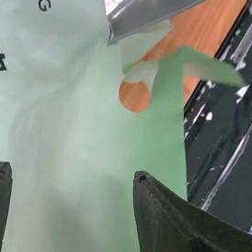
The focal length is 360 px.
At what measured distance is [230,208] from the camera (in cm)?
38.2

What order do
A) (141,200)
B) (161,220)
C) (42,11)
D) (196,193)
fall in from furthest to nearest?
(196,193) → (42,11) → (141,200) → (161,220)

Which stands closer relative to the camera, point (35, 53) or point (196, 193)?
point (35, 53)

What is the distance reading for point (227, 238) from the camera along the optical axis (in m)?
0.081

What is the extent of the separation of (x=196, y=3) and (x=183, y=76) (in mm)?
46

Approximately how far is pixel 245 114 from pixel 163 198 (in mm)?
301

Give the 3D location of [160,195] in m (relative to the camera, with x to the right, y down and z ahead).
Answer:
(0.010, 0.021, 0.112)

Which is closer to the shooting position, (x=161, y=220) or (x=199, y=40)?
(x=161, y=220)

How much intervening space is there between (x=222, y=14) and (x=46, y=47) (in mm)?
251

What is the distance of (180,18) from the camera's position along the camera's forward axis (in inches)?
14.96

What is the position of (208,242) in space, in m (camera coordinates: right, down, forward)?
(0.017, 0.025, 0.077)

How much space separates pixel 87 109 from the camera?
19.4 cm

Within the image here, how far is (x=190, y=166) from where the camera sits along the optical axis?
379mm

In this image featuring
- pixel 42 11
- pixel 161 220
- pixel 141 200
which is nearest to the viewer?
pixel 161 220

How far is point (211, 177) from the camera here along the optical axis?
381 millimetres

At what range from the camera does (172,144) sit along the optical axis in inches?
7.50

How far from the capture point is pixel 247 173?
0.385m

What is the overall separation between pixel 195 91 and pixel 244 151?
0.080m

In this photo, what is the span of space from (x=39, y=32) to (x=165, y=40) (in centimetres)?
20.9

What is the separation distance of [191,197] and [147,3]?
0.237m

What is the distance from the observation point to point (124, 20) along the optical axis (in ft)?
0.648

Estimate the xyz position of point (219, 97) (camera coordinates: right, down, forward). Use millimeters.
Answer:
(95, -29, 385)
